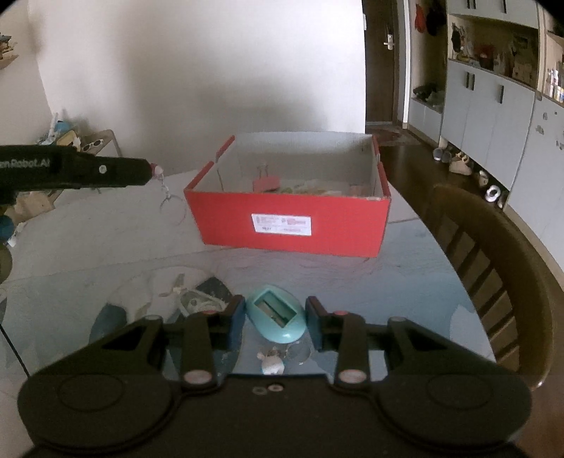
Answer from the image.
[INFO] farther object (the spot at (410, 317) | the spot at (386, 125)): The spot at (386, 125).
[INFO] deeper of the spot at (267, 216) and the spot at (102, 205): The spot at (102, 205).
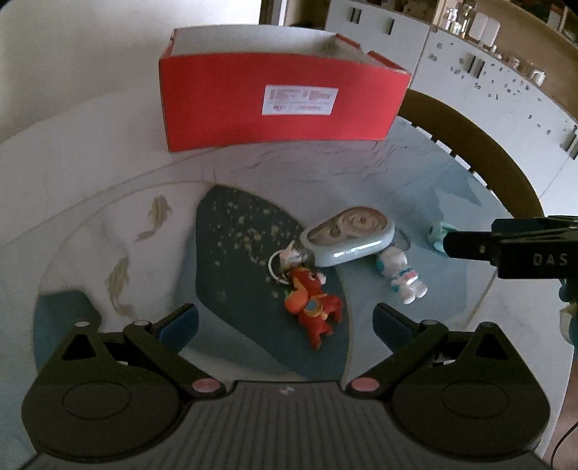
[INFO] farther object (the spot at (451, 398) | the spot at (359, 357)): The spot at (359, 357).
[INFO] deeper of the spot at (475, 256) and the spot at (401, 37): The spot at (401, 37).
